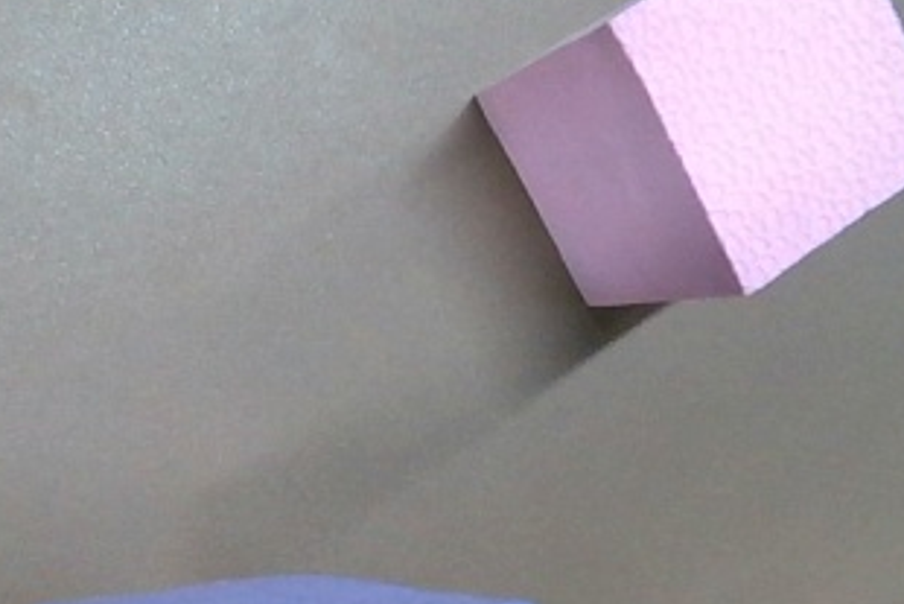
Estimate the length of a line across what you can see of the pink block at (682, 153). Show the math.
Actual span ≈ 8.2 cm
Edges: (552, 229), (900, 27)
Apparent span = √((900 - 552)² + (229 - 27)²) = 402 px
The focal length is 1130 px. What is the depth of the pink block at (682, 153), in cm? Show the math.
Depth = focal length × actual span / apparent span = 1130 × 8.2 / 402 = 23.0 cm
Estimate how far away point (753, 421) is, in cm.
29.0
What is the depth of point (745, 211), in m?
0.215
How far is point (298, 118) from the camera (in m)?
0.252
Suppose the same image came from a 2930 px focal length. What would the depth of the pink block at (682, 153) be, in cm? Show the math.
Depth = focal length × actual span / apparent span = 2930 × 8.2 / 402 = 59.8 cm
